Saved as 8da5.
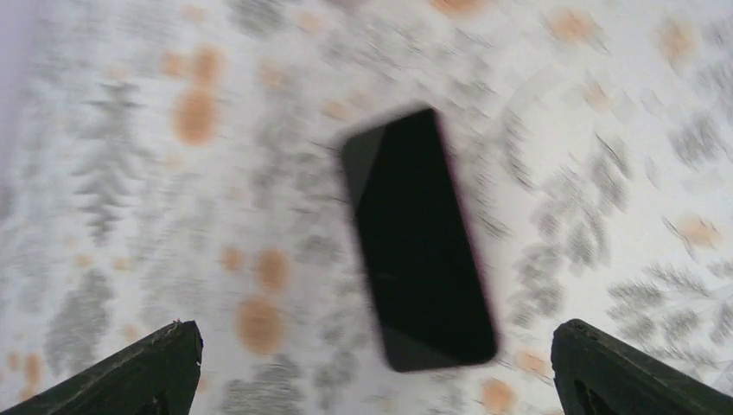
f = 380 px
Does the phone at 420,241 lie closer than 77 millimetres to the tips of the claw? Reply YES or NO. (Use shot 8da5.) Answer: NO.
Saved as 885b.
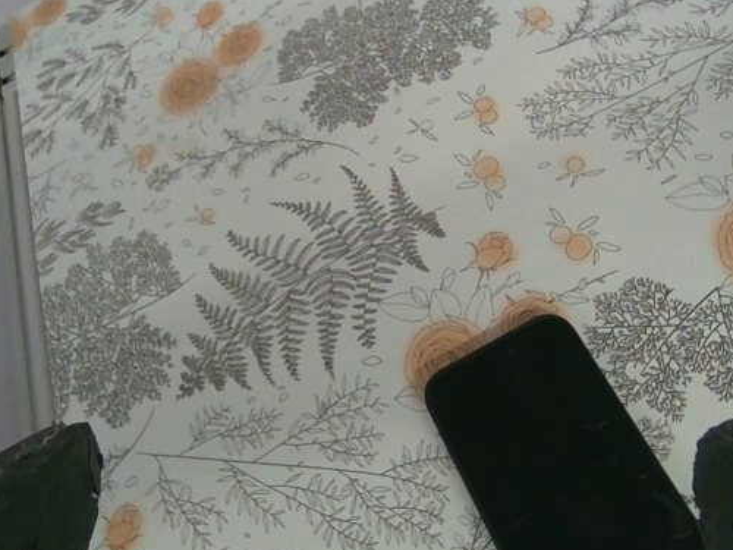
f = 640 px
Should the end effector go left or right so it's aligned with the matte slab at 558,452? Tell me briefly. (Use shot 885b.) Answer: Easy: right.
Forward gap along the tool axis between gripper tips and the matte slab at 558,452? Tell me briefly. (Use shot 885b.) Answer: Roughly 121 millimetres ahead of the tips.
